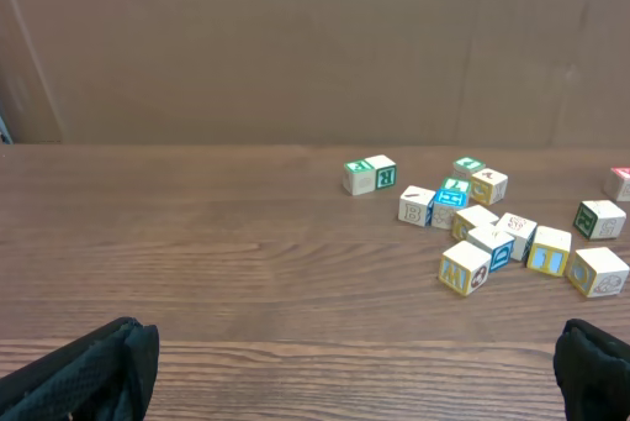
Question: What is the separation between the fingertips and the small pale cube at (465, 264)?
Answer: roughly 25.6 centimeters

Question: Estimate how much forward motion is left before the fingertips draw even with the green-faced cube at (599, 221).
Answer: roughly 27.4 centimeters

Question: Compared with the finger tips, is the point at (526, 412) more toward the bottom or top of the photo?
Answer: bottom

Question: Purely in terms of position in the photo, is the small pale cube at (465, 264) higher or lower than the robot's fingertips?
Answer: higher

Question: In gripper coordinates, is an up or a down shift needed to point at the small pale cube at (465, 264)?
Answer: down

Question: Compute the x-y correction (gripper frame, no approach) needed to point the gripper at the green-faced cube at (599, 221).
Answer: right: 25.6 centimeters, down: 12.1 centimeters

